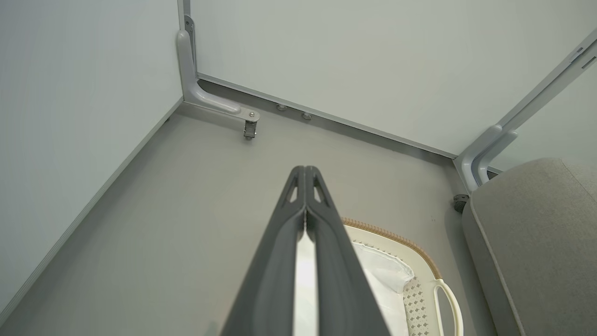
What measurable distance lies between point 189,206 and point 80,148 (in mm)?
235

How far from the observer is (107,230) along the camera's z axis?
1.434ft

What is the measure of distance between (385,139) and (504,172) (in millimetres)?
389

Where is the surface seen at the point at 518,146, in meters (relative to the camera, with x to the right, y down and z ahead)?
(0.761, -0.044, 0.757)

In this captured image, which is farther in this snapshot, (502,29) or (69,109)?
(502,29)

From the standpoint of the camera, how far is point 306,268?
411mm

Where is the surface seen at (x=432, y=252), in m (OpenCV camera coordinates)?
(0.364, 0.252, 0.608)

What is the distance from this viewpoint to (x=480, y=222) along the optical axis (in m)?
0.560

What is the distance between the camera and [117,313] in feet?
1.176

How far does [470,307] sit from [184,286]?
2.157ft

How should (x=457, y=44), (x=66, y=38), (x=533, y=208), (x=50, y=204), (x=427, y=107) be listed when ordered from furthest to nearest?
(x=427, y=107), (x=457, y=44), (x=533, y=208), (x=50, y=204), (x=66, y=38)

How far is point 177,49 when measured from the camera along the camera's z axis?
513 millimetres

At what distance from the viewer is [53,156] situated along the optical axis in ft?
0.950

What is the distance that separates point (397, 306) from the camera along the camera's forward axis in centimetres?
44.1

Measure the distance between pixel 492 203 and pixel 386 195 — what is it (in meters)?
0.257

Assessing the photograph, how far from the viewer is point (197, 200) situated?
526 millimetres

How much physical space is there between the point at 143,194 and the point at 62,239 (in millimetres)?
172

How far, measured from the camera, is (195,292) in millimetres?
411

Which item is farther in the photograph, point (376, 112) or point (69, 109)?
point (376, 112)

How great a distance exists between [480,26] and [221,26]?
643 mm

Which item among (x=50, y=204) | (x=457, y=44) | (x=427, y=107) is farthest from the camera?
(x=427, y=107)

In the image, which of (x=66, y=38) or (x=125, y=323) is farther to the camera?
(x=125, y=323)

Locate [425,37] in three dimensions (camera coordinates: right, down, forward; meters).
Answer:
(0.315, -0.305, 0.554)
